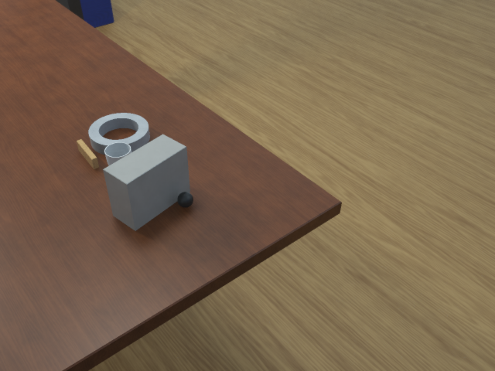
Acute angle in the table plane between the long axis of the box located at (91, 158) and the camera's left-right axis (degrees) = 54
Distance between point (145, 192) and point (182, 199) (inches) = 3
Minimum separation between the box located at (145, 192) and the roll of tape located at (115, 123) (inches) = 4
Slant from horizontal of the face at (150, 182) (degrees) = 90
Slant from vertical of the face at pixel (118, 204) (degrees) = 0
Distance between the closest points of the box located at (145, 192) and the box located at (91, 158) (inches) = 5
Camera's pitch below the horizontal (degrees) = 40
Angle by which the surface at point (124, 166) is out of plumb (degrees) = 90
